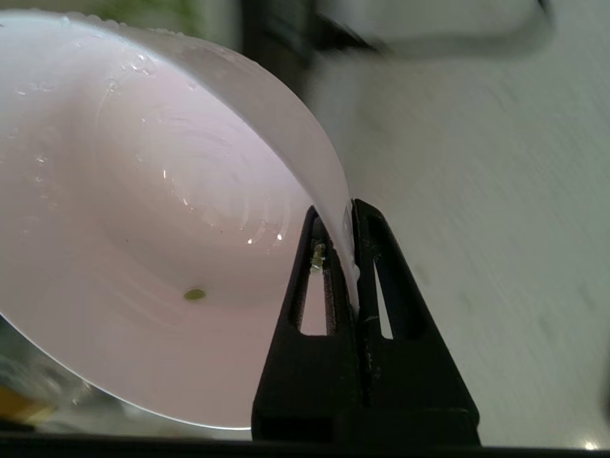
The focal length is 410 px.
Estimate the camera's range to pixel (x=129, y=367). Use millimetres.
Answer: Pixel (x=129, y=367) sits about 168 mm away.
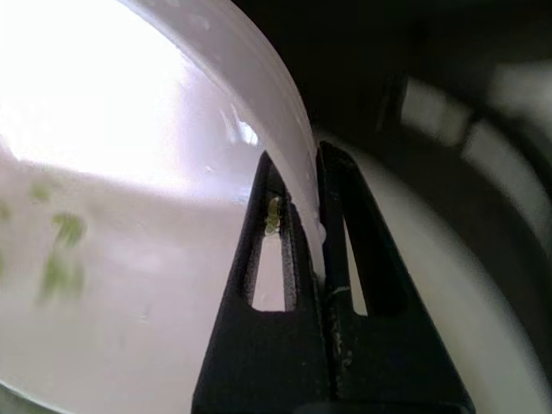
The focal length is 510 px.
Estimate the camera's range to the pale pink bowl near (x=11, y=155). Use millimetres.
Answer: The pale pink bowl near (x=11, y=155) sits about 190 mm away.
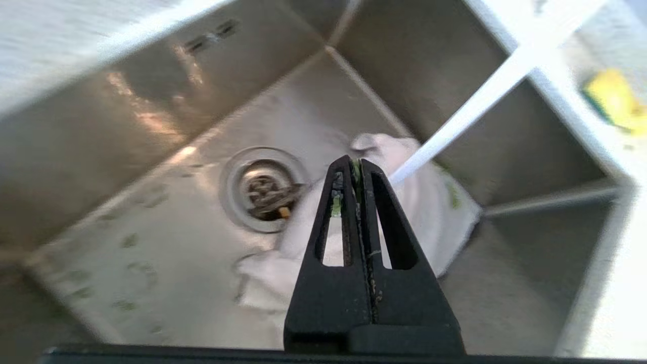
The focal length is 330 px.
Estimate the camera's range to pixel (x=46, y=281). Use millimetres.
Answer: Pixel (x=46, y=281) sits about 363 mm away.
